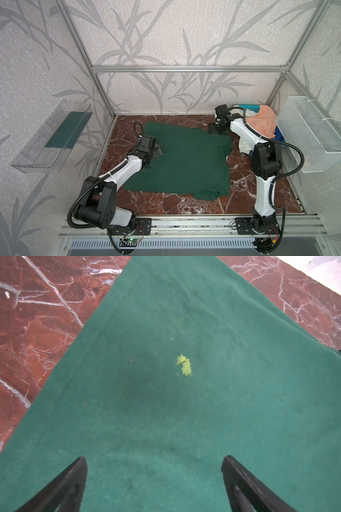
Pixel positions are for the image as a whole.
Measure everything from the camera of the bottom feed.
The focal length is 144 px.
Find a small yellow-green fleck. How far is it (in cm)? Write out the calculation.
Pixel: (184, 365)
Endpoints: (179, 356), (191, 374)
Size in the image = √((191 - 179)² + (374 - 356)²) = 22 px
Physical size ≈ 3.0 cm
Distance from the camera = focal length · physical size / size in the image = 144 · 3.0 / 22 = 19.6 cm
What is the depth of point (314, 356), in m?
0.259
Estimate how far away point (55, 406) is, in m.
0.164
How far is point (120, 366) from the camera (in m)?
0.186
